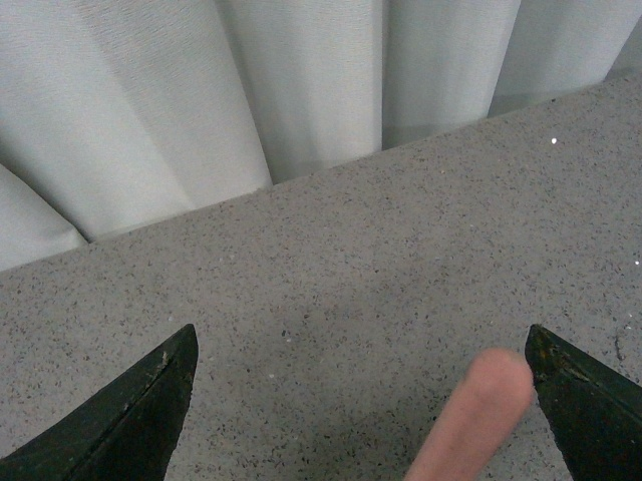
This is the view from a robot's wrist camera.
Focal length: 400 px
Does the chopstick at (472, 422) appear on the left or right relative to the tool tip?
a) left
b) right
b) right
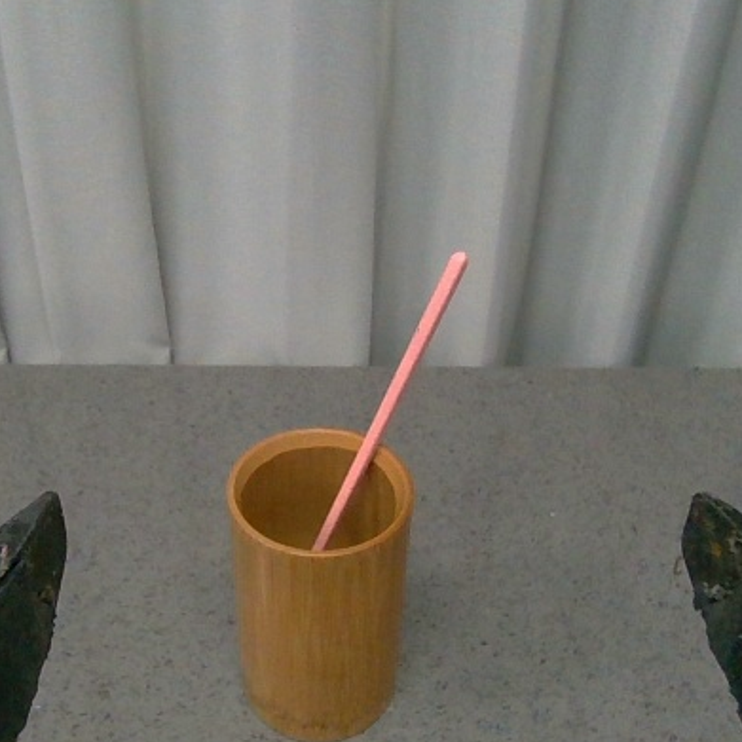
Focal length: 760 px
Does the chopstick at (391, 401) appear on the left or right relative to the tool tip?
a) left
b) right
b) right
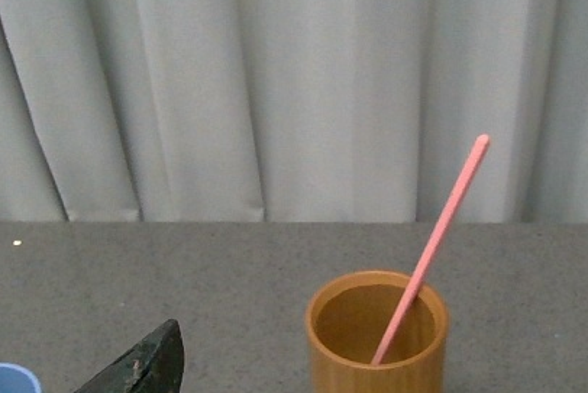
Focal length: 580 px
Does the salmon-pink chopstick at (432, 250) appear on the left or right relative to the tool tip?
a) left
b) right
b) right
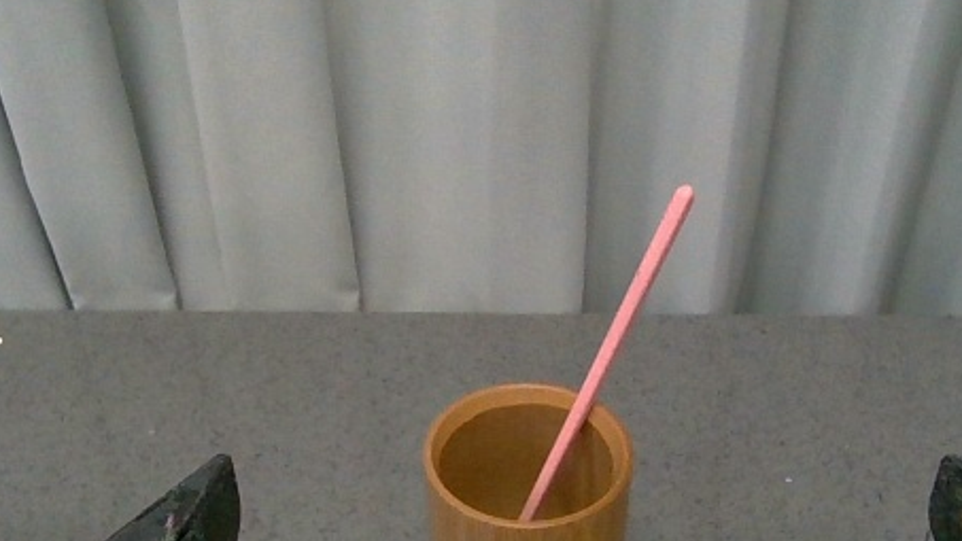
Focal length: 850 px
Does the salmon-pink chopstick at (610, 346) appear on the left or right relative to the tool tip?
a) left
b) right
b) right
